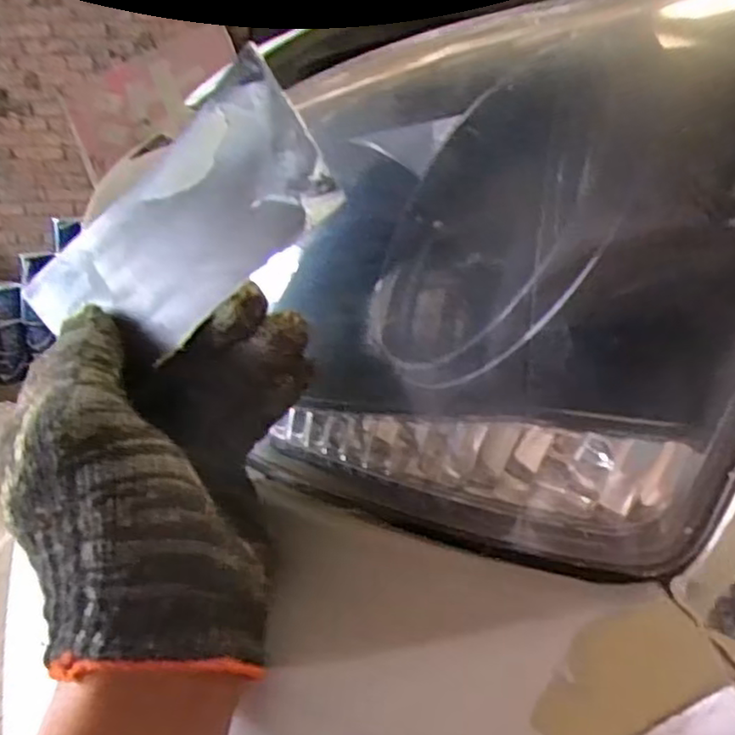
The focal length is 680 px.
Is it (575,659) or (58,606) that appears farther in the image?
(575,659)

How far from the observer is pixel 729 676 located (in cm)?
19.3

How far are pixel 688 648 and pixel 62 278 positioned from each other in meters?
0.246

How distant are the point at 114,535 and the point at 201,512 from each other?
0.027 m

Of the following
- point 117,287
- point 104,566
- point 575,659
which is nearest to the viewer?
point 104,566

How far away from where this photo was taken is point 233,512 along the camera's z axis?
232 millimetres

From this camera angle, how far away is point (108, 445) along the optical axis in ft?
0.616

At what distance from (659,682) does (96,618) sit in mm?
161

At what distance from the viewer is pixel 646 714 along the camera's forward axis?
0.657 feet

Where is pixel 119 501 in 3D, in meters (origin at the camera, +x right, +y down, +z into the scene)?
(-0.067, 0.036, 0.183)

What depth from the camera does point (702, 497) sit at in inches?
7.72

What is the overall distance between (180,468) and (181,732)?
0.251 ft

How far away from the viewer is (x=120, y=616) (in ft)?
0.590

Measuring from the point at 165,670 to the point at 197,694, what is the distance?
21 mm

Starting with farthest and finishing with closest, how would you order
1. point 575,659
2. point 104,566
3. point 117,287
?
point 117,287 > point 575,659 > point 104,566

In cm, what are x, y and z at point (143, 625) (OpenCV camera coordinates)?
(-6.0, 6.9, 18.1)

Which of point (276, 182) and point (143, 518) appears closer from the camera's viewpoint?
point (143, 518)

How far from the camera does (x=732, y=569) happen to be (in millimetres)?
193

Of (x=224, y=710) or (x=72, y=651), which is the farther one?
(x=224, y=710)

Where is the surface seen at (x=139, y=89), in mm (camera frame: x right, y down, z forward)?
(-622, -758, 1847)

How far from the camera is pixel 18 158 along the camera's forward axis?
183.3 centimetres

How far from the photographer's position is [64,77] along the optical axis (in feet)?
5.803
